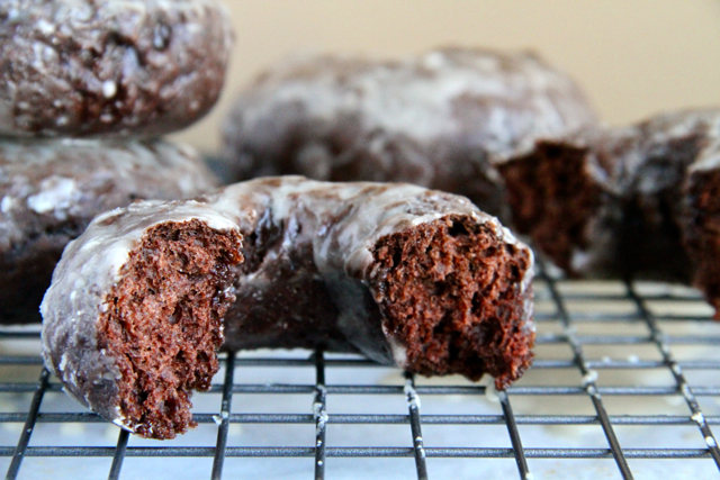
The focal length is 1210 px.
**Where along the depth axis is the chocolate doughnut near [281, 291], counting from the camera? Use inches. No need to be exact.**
8 inches

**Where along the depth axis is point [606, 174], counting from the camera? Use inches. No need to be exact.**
9 inches

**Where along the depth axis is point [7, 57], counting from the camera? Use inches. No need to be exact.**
8 inches

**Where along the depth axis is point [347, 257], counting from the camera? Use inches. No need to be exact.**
8 inches

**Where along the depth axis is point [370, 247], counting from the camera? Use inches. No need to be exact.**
7 inches

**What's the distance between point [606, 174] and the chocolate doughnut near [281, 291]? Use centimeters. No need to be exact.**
8 centimeters

